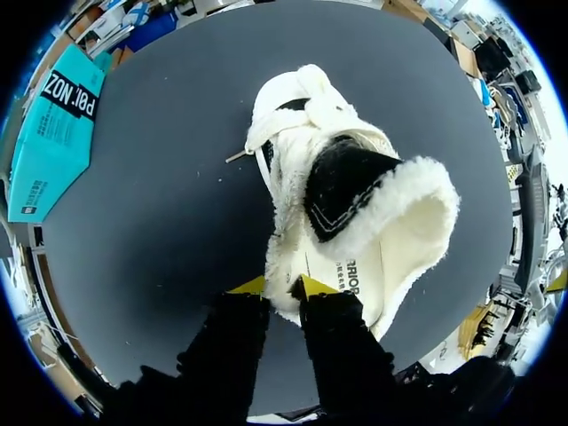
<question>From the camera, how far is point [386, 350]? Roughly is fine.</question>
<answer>From the look of it, point [386, 350] is 170mm from the camera.</answer>
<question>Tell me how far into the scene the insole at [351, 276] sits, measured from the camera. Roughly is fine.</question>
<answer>From the look of it, the insole at [351, 276] is 115mm from the camera.</answer>
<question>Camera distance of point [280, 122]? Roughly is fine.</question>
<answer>The depth of point [280, 122] is 107mm.</answer>
